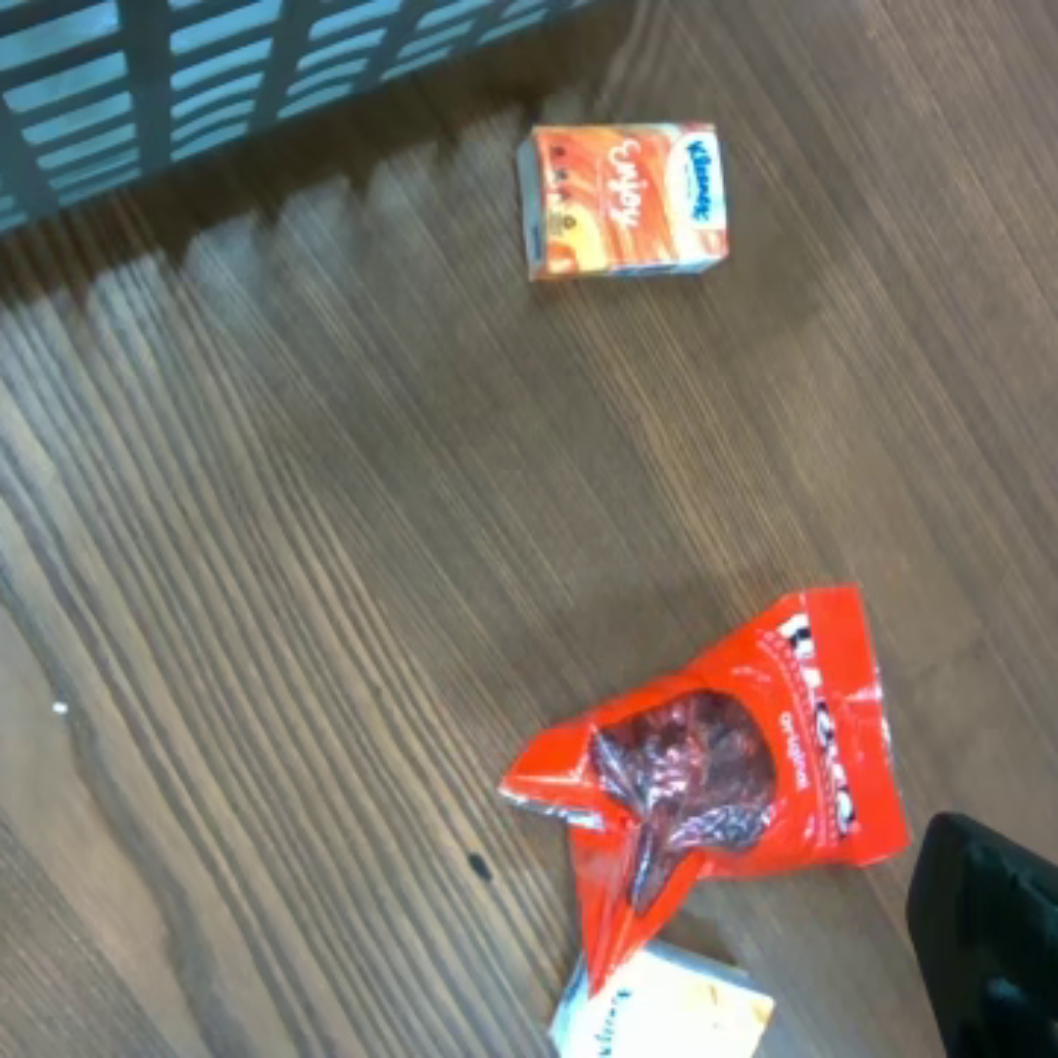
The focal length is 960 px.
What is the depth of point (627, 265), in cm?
35.6
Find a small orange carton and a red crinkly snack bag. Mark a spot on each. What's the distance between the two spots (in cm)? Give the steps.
Small orange carton: at (621, 180), depth ≈ 35.0 cm
Red crinkly snack bag: at (718, 777), depth ≈ 34.3 cm
Offset in the image plane ≈ 22.0 cm
Depth offset = 35.0 - 34.3 = 0.7 cm
Distance = sqrt(offset in the image plane^2 + depth offset^2) = sqrt(22.0^2 + 0.7^2) = 22.0 cm
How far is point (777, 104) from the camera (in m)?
0.40
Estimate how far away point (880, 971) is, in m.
0.41
